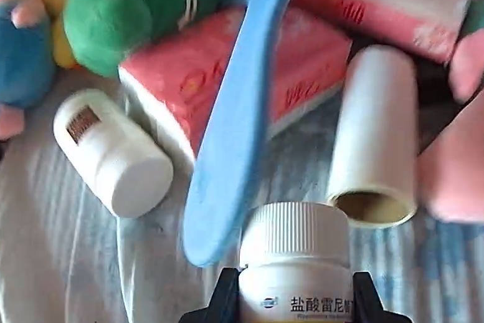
- Would the NumPy slice img[:, :img.shape[1] // 2] include the white roll?
- no
- Which way should a virtual pan shift the view, right or left, so that the white roll drifts toward the centre?
- right
